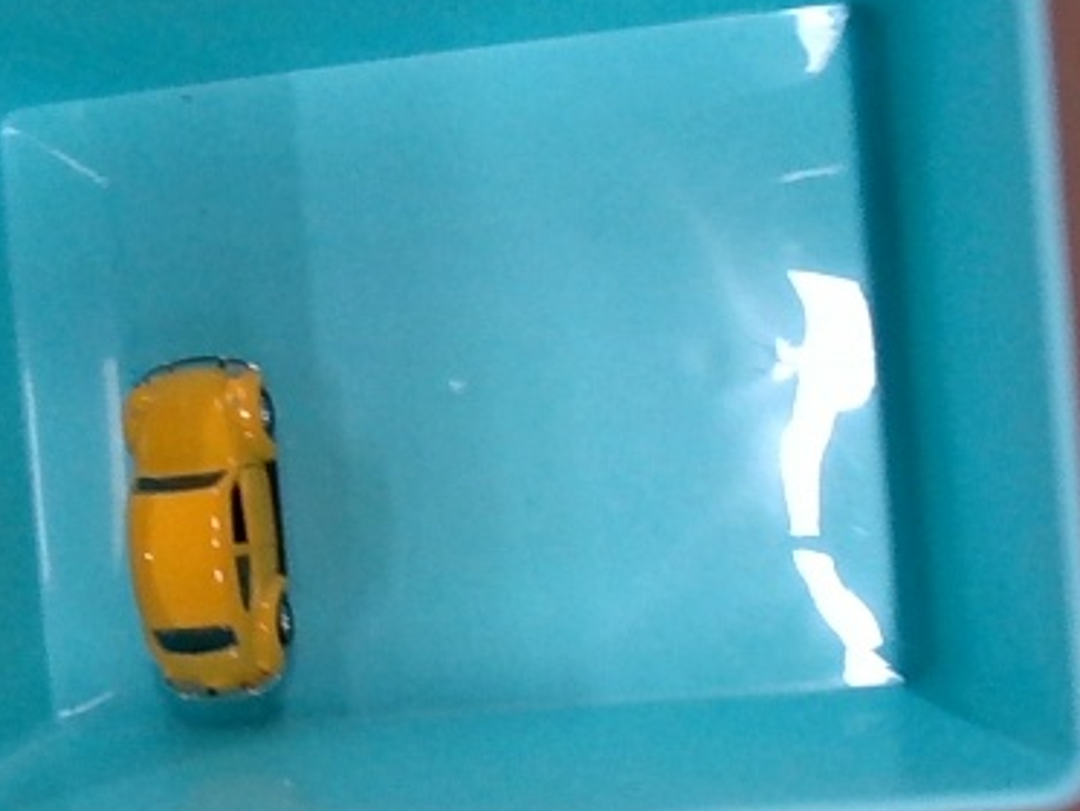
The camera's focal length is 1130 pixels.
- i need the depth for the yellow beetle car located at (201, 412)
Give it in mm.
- The camera is 352 millimetres from the yellow beetle car located at (201, 412).
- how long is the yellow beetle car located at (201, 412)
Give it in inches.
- Roughly 4.2 inches.
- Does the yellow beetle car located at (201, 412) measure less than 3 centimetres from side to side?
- no
